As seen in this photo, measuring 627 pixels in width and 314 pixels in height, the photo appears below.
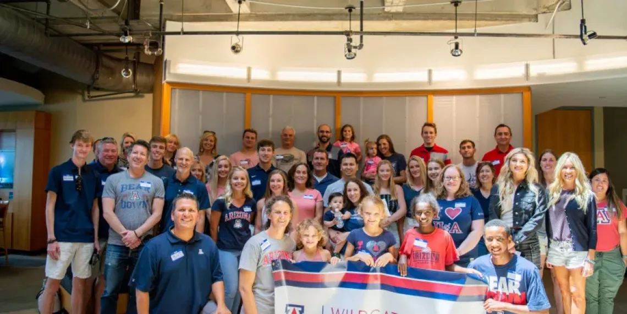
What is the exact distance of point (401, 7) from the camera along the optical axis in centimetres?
734

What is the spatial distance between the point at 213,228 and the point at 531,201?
2893 millimetres

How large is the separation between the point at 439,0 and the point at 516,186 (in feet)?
14.0

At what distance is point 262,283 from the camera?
329cm

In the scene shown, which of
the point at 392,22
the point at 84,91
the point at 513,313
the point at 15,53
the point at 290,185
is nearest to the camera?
the point at 513,313

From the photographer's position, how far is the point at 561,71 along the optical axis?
6.79 m

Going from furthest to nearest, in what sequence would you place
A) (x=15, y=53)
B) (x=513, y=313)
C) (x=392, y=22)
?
1. (x=392, y=22)
2. (x=15, y=53)
3. (x=513, y=313)

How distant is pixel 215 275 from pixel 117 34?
477 cm

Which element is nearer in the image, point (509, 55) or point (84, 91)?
point (509, 55)

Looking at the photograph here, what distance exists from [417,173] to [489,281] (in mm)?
1893

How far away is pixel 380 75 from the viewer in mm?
7531

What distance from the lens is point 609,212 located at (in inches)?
182

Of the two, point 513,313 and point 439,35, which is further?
point 439,35

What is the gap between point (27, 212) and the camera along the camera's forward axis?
8750 millimetres

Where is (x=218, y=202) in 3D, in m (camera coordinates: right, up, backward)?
(-0.87, -0.41, -4.12)

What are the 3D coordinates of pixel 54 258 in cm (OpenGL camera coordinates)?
(-229, -90, -402)

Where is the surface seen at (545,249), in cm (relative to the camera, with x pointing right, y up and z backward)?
(228, -90, -446)

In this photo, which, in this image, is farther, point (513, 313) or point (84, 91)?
point (84, 91)

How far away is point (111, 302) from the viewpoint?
389 cm

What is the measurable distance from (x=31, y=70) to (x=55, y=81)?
1.83 feet

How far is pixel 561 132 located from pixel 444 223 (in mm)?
7363

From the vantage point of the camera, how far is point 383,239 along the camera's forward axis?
3479 millimetres

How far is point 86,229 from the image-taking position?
13.5ft
